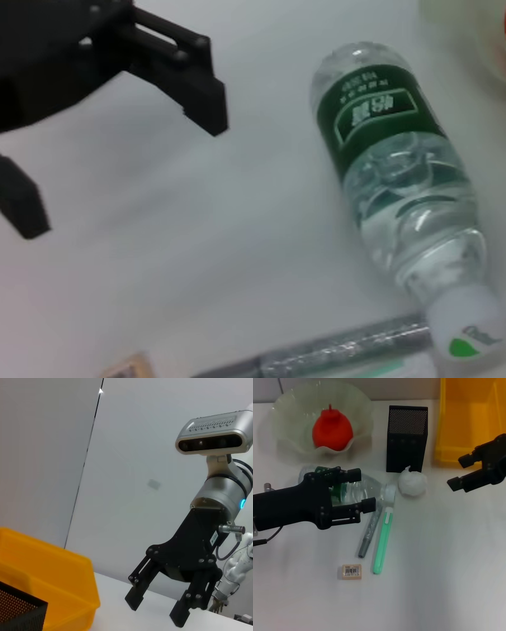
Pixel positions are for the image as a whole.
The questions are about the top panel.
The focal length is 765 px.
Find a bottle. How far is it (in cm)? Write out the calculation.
Position in the image: (404, 181)
Opposite edges: (357, 227), (465, 175)
Size in pixels = √((465 − 357)² + (227 − 175)²) = 120 px
True size ≈ 5.5 cm
Depth = focal length × true size ÷ size in pixels = 765 × 5.5 ÷ 120 = 35.1 cm
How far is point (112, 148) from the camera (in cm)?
48.3
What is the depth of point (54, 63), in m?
0.32
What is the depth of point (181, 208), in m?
0.44
